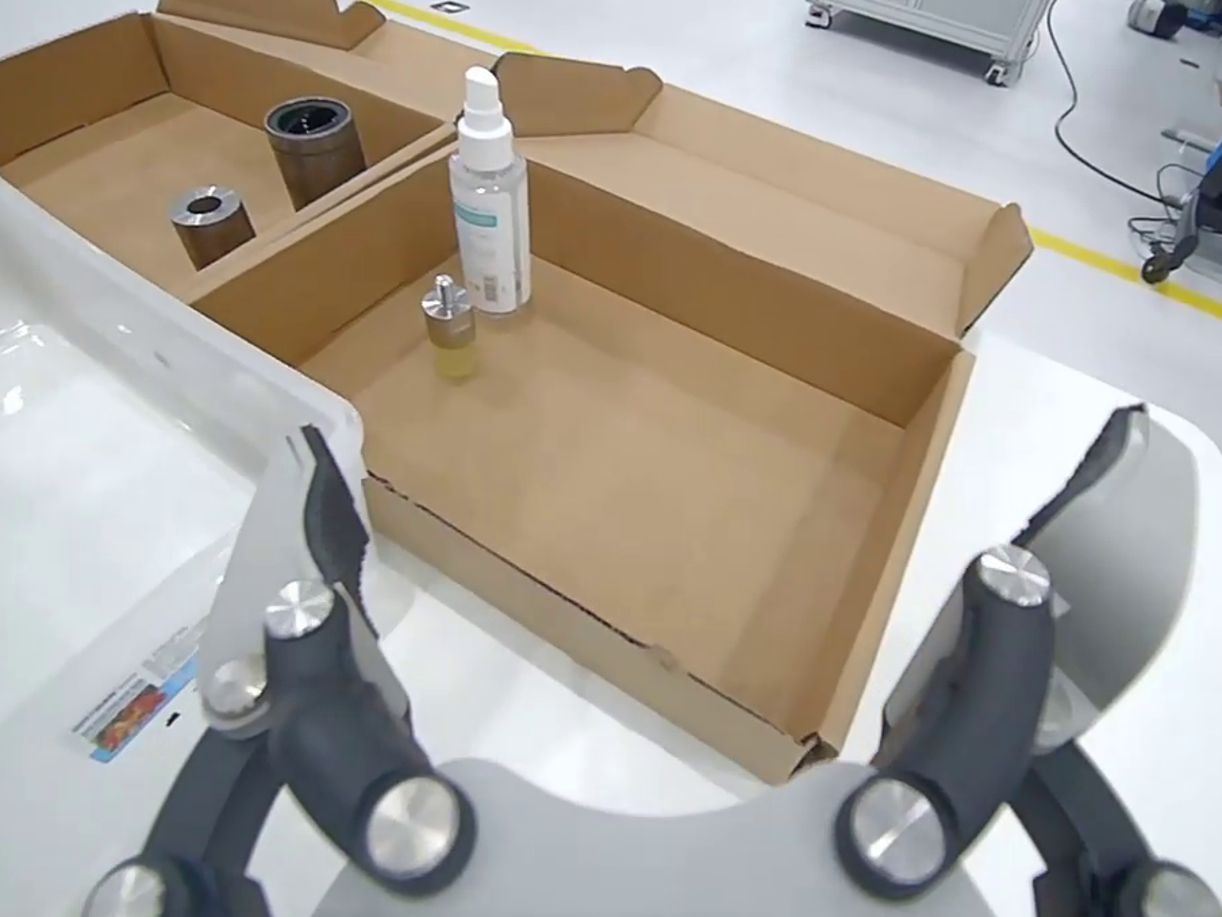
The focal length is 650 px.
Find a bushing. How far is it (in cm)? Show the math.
Position in the image: (210, 222)
Endpoints: (180, 240), (243, 207)
Span in pixels = sqrt((243 - 180)^2 + (240 - 207)^2) = 71 px
Real span ≈ 3.8 cm
Depth = focal length * real span / span in pixels = 650 * 3.8 / 71 = 34.8 cm
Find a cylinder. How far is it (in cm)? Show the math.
Position in the image: (316, 149)
Endpoints: (278, 161), (357, 131)
Span in pixels = sqrt((357 - 278)^2 + (161 - 131)^2) = 85 px
Real span ≈ 5.0 cm
Depth = focal length * real span / span in pixels = 650 * 5.0 / 85 = 38.2 cm
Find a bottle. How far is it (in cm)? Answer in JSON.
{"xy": [484, 206], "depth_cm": 33.7}
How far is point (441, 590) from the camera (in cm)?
28.3
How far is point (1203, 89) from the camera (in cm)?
288.7
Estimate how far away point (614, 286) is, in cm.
42.4
